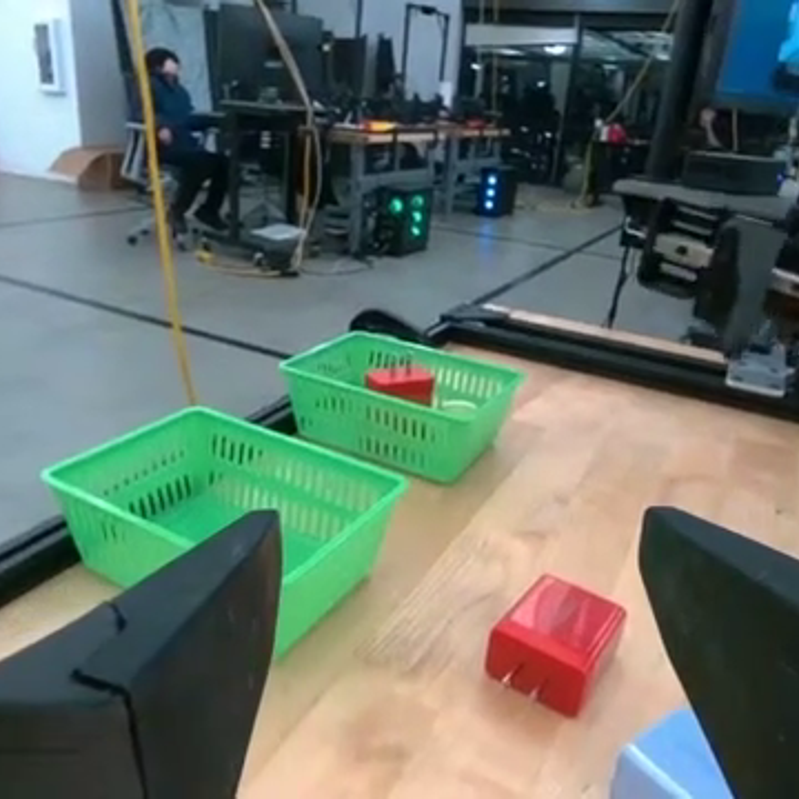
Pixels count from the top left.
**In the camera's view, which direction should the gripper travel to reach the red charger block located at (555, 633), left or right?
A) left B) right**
B

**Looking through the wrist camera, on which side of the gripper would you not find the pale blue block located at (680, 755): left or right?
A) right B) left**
B

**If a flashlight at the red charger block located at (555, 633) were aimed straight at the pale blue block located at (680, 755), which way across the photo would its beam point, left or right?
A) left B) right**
B

